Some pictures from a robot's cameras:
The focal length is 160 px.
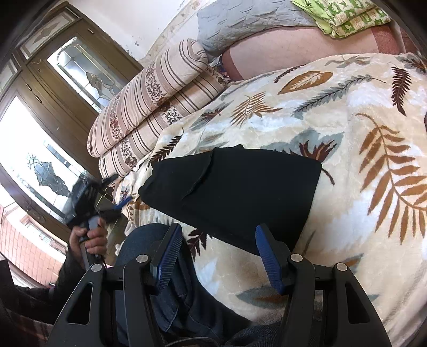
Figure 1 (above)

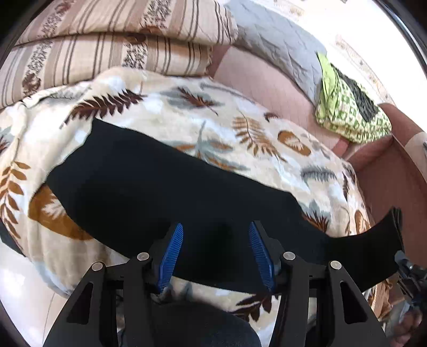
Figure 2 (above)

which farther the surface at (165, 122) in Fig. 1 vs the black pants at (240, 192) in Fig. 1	the surface at (165, 122) in Fig. 1
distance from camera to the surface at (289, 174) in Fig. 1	191 mm
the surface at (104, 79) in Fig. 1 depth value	962 mm
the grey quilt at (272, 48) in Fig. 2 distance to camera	449 mm
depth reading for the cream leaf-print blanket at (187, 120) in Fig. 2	279 mm
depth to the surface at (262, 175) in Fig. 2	282 mm
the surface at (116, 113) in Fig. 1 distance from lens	615 mm
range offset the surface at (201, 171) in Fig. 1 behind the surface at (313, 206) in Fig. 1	118 mm
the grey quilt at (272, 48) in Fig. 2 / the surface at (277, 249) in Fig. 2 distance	691 mm
